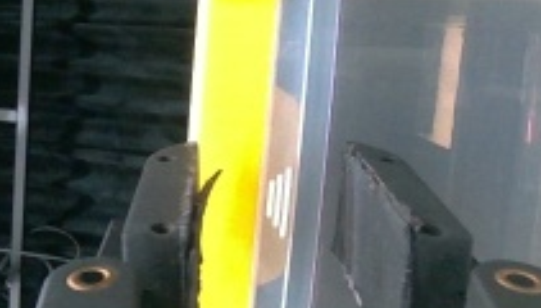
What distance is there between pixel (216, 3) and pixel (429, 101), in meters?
approx. 0.067m
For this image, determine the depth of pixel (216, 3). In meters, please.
approx. 0.112m
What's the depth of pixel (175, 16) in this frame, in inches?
approx. 76.9in
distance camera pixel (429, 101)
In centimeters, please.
approx. 15.1cm
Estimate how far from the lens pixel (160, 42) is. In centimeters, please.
approx. 197.5cm
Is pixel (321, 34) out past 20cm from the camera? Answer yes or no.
no
